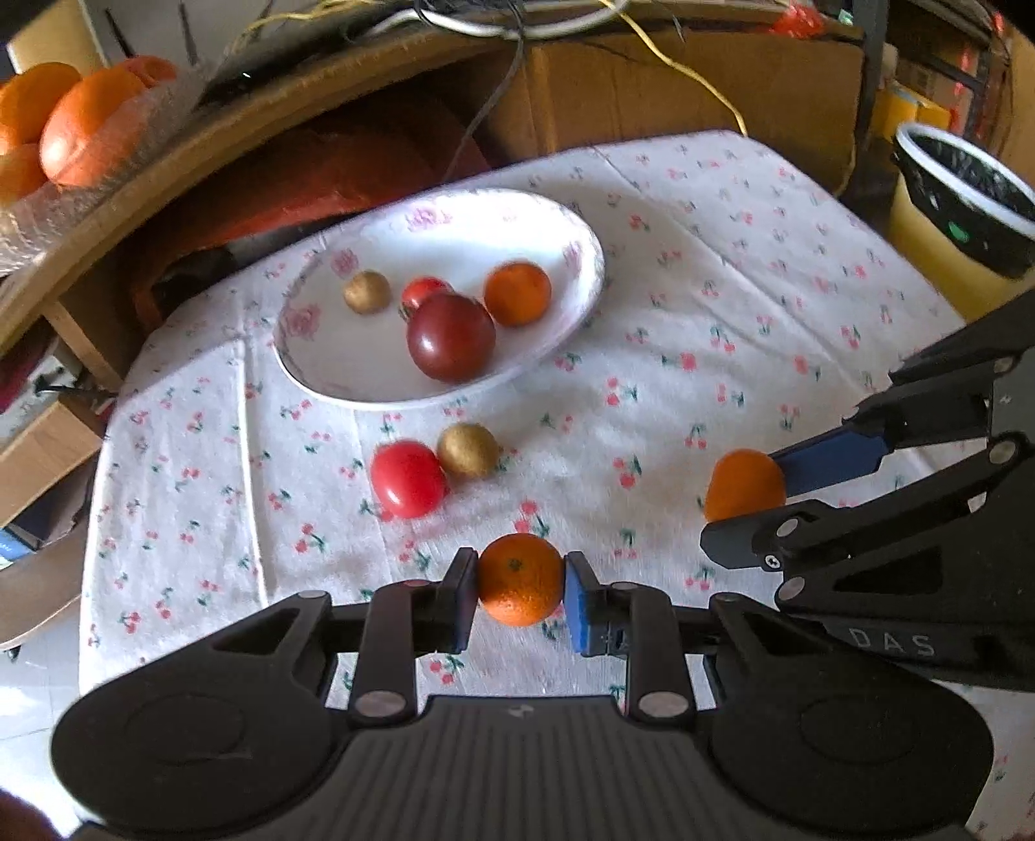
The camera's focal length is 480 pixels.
nearer the camera, the small orange or the brown fruit: The small orange
gripper opening for the brown fruit: 3 centimeters
further back: the dark red tomato or the white floral plate: The white floral plate
estimated 3D distance, the wooden desk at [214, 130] to the white cherry-print cloth at [712, 311]: 32 centimeters
